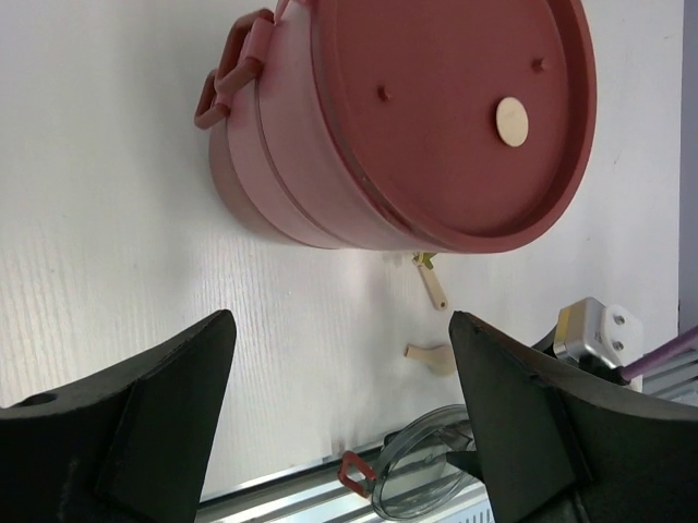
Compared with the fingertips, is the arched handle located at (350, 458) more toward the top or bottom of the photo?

bottom

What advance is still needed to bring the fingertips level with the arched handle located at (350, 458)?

3.9 cm

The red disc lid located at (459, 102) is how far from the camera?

17.2 cm

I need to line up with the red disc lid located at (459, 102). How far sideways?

4.6 cm to the right

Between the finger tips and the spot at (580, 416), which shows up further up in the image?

the finger tips

